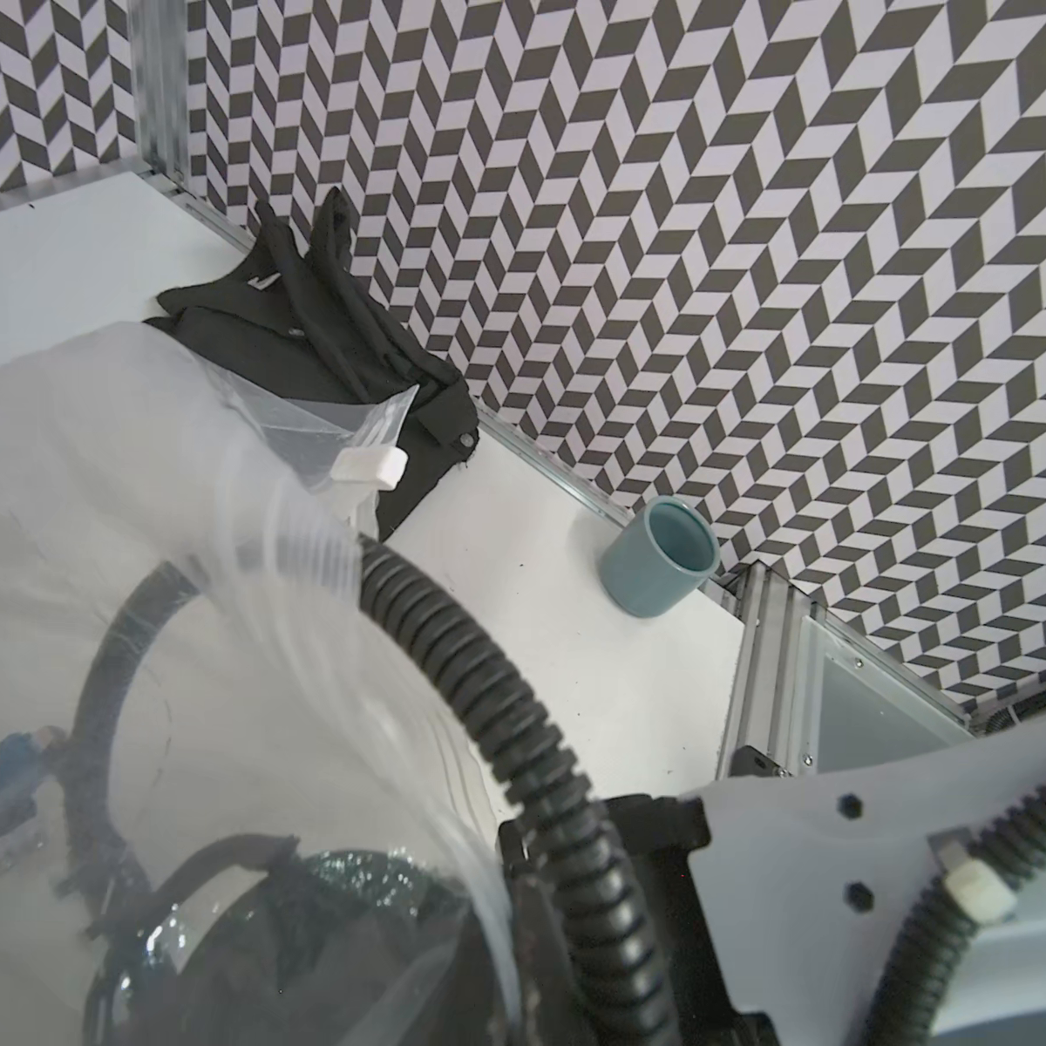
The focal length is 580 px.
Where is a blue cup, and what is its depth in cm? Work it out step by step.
Location: (657, 560)
Opposite edges: (615, 602), (701, 516)
Apparent size = sqrt((701 - 615)^2 + (602 - 516)^2) = 122 px
True size: about 9.8 cm
Depth = focal length * true size / apparent size = 580 * 9.8 / 122 = 46.6 cm
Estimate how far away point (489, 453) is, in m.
0.536
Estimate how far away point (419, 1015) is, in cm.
6.4
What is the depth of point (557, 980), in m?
0.069
